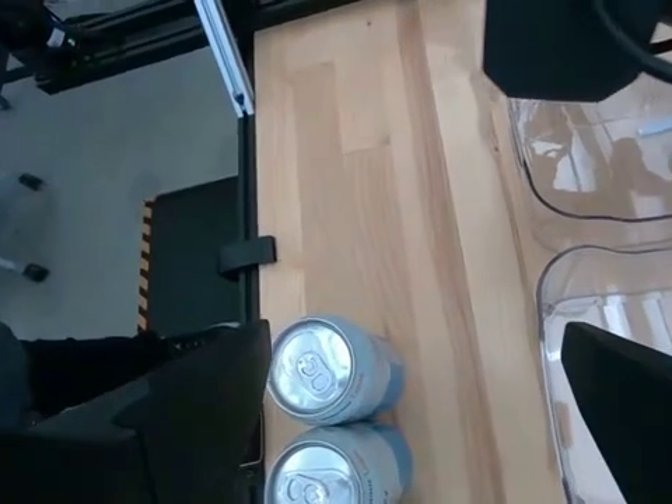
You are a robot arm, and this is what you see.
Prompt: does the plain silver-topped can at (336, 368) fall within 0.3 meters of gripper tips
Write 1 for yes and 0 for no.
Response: 1

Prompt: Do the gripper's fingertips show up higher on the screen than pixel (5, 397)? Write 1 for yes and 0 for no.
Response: 1

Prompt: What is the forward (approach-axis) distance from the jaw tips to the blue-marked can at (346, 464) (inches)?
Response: Approximately 3.4 inches

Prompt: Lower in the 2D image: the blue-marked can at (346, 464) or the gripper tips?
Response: The blue-marked can at (346, 464)

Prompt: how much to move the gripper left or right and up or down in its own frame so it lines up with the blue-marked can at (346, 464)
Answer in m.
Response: Left: 0.026 meters, down: 0.129 meters

